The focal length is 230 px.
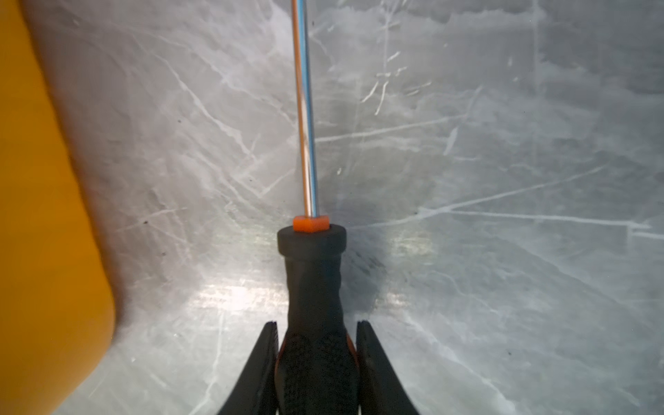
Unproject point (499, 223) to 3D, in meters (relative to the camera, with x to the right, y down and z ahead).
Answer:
(0.078, 0.009, 0.104)

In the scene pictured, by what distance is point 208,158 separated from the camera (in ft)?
0.347

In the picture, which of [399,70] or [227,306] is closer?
[399,70]

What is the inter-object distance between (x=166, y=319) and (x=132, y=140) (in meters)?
0.084

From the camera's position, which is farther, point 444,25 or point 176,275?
point 176,275

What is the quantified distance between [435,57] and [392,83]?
0.064 feet

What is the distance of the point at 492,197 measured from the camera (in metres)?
0.102

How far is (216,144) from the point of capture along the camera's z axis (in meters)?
0.105

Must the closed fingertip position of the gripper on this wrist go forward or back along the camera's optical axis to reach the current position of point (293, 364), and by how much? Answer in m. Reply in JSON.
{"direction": "back", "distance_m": 0.020}

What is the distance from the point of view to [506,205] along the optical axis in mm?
103

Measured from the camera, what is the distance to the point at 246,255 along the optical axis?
0.112 metres

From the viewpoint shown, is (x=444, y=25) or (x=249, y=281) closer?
(x=444, y=25)

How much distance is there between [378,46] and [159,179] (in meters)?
0.111

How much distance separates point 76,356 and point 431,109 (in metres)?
0.176

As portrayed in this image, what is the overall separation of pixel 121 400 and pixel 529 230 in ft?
0.738

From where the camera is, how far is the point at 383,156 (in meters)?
0.102

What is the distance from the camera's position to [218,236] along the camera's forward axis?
0.364 feet

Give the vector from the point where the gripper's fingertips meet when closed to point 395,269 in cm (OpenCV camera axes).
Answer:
(3.4, -2.1, 1.5)

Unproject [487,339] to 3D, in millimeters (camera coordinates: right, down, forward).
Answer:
(78, 62, 113)

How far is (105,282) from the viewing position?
0.111m

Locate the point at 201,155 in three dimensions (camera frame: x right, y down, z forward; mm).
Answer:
(-57, -19, 106)

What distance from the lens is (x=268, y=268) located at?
113 millimetres

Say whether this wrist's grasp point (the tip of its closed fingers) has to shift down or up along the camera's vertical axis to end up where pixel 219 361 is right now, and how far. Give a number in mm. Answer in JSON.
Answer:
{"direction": "down", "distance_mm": 28}

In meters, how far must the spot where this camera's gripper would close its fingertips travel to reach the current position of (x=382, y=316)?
0.035
